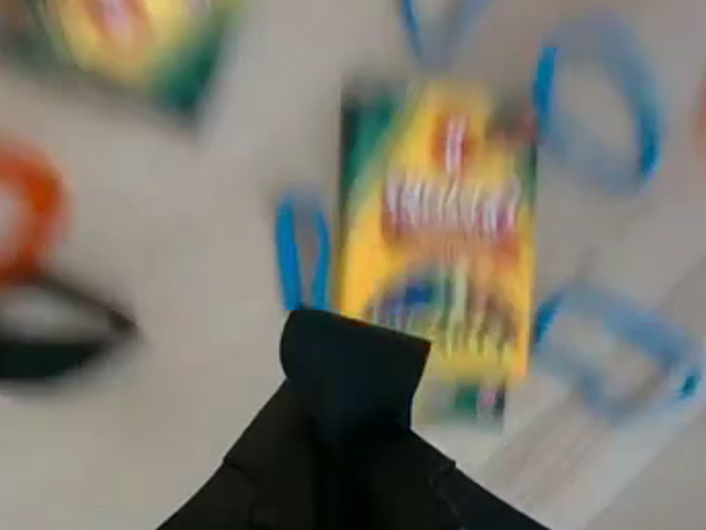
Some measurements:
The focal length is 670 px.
Straight-line distance, the black clip at (42, 333) to the spot at pixel (473, 210): 6.0 in.
The distance between the camera and the black clip at (42, 333) comes out to 7.9 in.
The distance separating the spot at pixel (397, 372) and the spot at pixel (321, 372) is roughly 0.4 in.
As far as I can tell, the spot at pixel (105, 370) is 8.2 in from the camera.
Between the spot at pixel (321, 372) and the spot at pixel (134, 27), the lens is nearest to the spot at pixel (321, 372).
Between the spot at pixel (633, 72) and the spot at pixel (473, 210), the more distant from the lens is the spot at pixel (633, 72).
